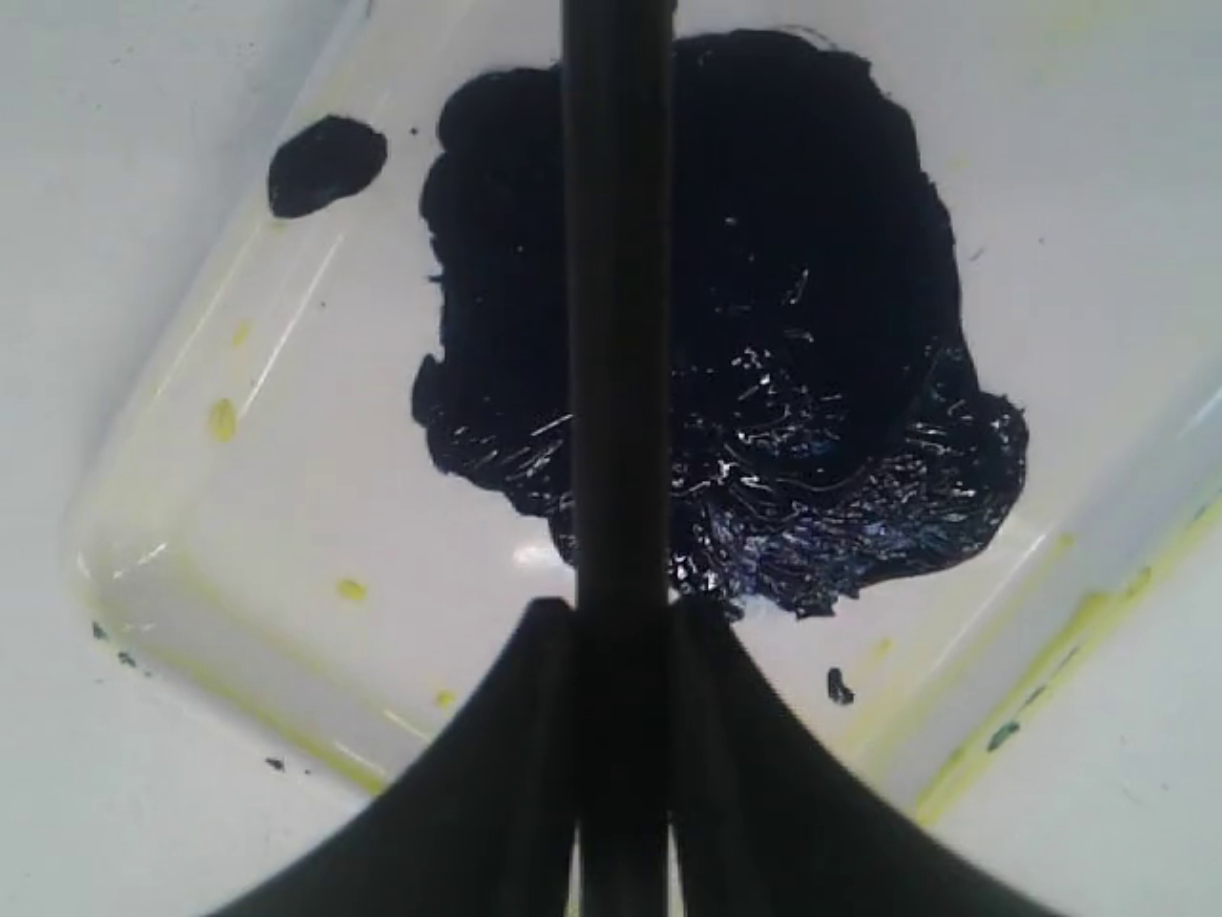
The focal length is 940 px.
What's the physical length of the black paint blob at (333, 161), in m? 0.025 m
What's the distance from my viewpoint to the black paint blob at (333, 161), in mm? 187 mm
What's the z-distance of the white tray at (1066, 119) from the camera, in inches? 7.1 in
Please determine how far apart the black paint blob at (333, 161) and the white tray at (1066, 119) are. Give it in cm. 14.1 cm
